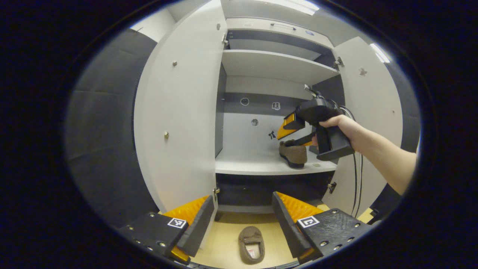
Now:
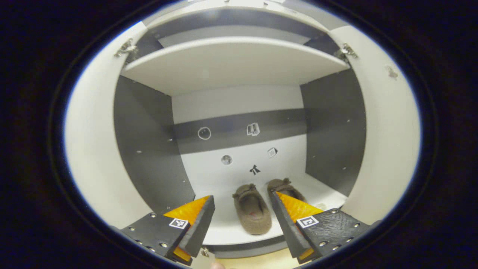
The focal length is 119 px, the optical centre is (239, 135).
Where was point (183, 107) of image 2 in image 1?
[234, 83]
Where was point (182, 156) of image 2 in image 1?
[224, 114]
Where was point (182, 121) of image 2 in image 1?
[231, 91]
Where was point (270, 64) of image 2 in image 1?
[287, 68]
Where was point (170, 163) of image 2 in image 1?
[221, 111]
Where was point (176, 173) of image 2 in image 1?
[222, 119]
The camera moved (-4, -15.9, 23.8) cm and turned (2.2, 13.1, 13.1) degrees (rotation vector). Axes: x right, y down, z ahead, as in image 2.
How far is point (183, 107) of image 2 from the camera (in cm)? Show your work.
Match in image 1: (234, 83)
Lens distortion: too large to triangulate
Estimated depth ≈ 35.9 cm
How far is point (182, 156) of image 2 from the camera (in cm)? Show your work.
Match in image 1: (224, 114)
Lens distortion: too large to triangulate
Estimated depth ≈ 37.4 cm
